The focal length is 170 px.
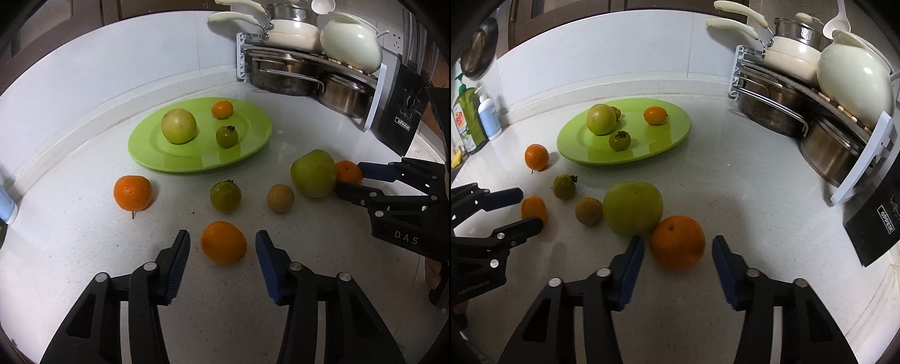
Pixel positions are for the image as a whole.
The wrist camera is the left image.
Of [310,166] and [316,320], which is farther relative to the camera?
[310,166]

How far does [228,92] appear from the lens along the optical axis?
0.39 metres

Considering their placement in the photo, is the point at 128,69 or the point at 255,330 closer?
the point at 255,330

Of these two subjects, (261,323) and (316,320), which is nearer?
(316,320)

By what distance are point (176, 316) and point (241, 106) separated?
1.035ft

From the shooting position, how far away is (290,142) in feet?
0.77

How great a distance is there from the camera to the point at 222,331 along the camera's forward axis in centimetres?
9.4

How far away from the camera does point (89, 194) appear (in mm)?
189

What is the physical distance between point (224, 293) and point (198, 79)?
0.47 m

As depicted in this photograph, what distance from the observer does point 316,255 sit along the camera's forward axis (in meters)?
0.13

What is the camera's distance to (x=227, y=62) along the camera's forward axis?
1.389 feet

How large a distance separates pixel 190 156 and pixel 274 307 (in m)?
0.18

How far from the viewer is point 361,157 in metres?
0.21

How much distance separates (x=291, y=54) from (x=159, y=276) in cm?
46.6

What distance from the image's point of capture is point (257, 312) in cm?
10.3

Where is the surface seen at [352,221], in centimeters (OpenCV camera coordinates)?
(14.0, 3.5, 14.4)

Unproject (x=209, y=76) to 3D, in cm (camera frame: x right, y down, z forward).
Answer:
(-3.7, -31.7, 40.8)

